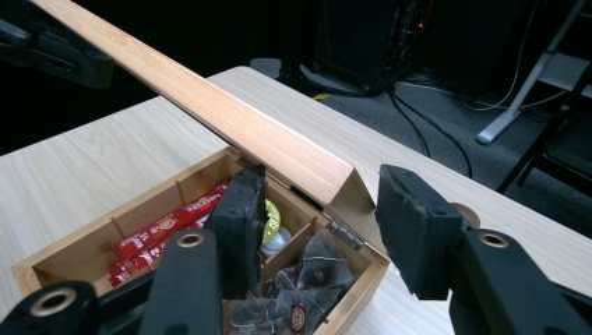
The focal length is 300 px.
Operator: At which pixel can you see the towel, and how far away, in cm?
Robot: I don't see the towel anywhere in the frame.
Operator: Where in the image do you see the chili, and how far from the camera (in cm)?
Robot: The camera can't see the chili from here.
